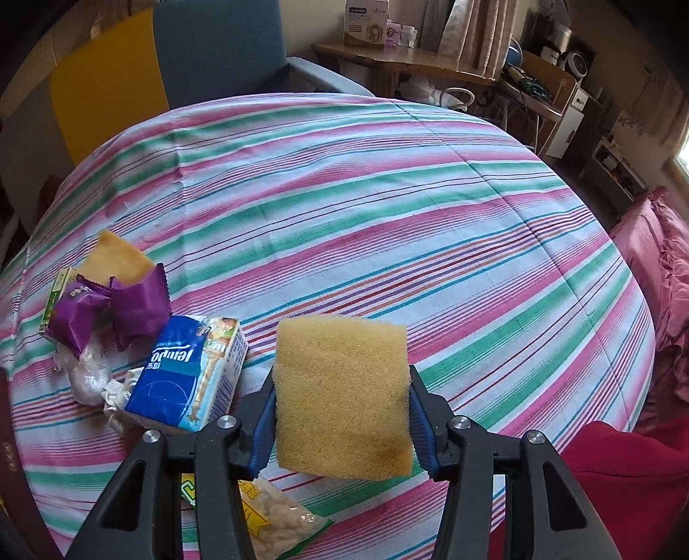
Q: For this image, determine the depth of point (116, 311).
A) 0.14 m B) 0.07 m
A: A
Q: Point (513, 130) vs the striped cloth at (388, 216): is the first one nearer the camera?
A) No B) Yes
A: A
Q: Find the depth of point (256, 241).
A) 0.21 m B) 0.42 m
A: A
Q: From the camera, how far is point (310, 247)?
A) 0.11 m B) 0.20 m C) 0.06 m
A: B
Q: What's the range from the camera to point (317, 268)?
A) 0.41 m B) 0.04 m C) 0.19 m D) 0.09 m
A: C
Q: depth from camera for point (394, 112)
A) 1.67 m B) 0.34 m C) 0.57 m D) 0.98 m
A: B
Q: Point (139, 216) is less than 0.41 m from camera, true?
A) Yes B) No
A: A
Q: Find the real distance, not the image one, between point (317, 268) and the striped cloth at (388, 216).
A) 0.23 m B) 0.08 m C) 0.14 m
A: B
